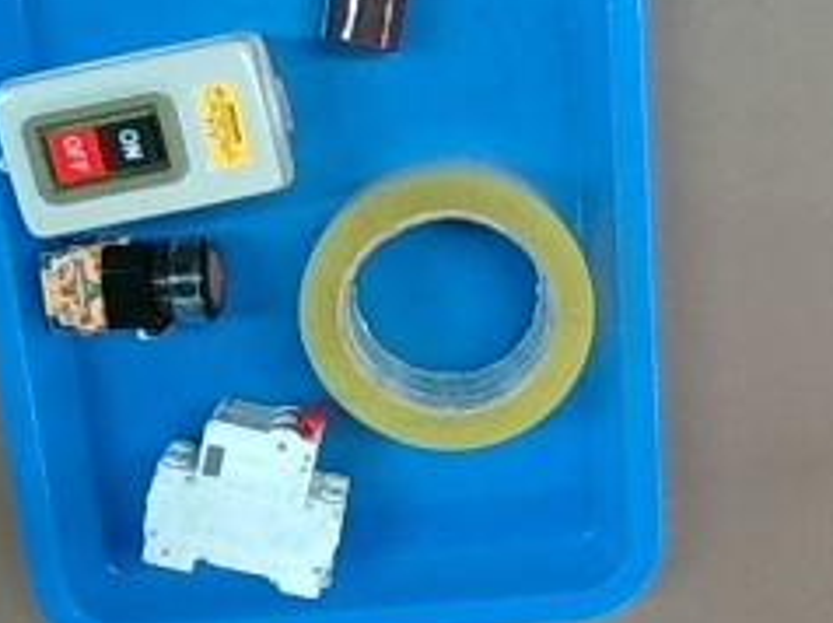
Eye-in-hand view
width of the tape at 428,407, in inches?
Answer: approximately 4in
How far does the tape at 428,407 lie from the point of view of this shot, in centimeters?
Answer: approximately 54cm
